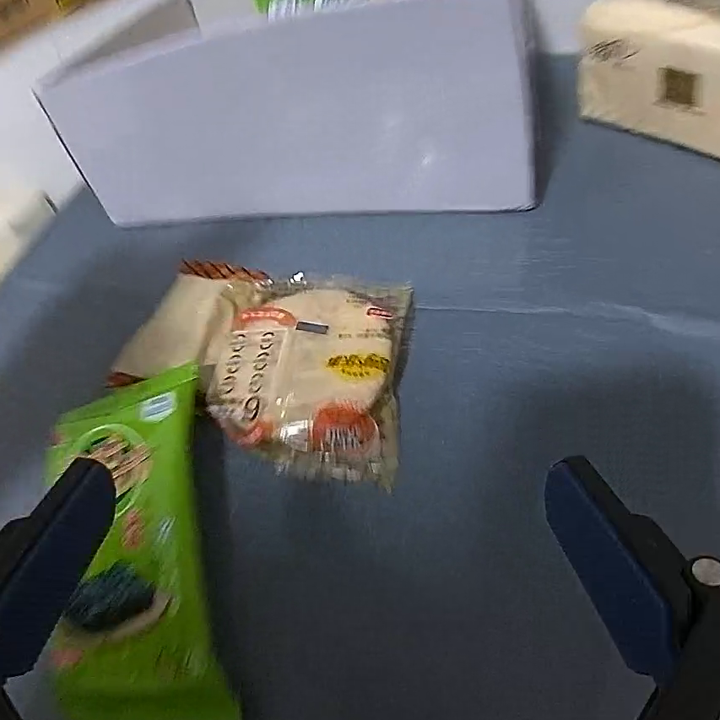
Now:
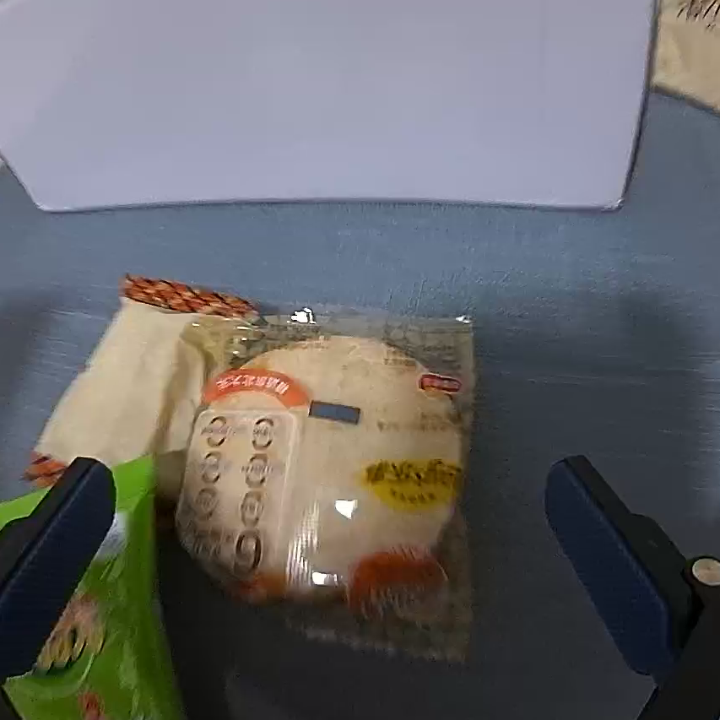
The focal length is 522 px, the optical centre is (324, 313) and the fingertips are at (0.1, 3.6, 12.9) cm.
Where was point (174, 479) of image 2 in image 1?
[207, 380]
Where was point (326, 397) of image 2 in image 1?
[307, 320]
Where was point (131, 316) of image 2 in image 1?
[184, 283]
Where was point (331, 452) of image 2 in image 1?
[308, 350]
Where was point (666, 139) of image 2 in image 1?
[587, 157]
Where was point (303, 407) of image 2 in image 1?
[293, 325]
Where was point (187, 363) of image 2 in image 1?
[222, 310]
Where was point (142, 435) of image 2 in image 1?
[189, 352]
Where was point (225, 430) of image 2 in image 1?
[244, 341]
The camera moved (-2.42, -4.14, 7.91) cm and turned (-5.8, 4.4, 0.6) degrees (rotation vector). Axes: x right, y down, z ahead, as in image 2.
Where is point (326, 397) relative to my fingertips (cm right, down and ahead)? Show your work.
In image 1: (307, 320)
Lens distortion: small
With the camera's turn undone = (307, 320) rotated by (5.8, -4.4, -0.6) degrees = (266, 267)
Parallax in y = 267 - 397 = -130 px
Pixels from centre = 267 - 313 = -46 px
Depth = (focal length * move down - pixels from centre * move ahead) / parallax = (522 * (-4.14) - (-46) * 7.91) / (-130) = (-2161.08 - (-363.86)) / (-130) = -1797.22 / (-130) = 13.8 cm
Right of the camera = (x - centre x) * depth / focal length = (326 - 324) * 13.8 / 522 = 0.1 cm
Down from the camera = (y - centre y) * depth / focal length = (397 - 313) * 13.8 / 522 = 2.2 cm
Offset = (right, down, depth) - fingertips = (0.1, 2.2, 13.8) - (0.1, 3.6, 12.9) = (0.0, -1.4, 0.9) cm
Between the fingers? maybe
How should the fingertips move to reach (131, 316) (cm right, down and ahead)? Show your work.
In image 1: (184, 283)
Lens distortion: small
With the camera's turn undone = (184, 283) rotated by (5.8, -4.4, -0.6) degrees = (138, 230)
Parallax in y = 230 - 316 = -86 px
Pixels from centre = 230 - 313 = -83 px
Depth = (focal length * move down - pixels from centre * move ahead) / parallax = (522 * (-4.14) - (-83) * 7.91) / (-86) = (-2161.08 - (-656.53)) / (-86) = -1504.55 / (-86) = 17.5 cm
Right of the camera ≈ -6.8 cm
Down from the camera ≈ 0.1 cm
Offset = (right, down, depth) - fingertips = (-6.8, 0.1, 17.5) - (0.1, 3.6, 12.9) = (-6.9, -3.5, 4.6) cm
Between the fingers? no
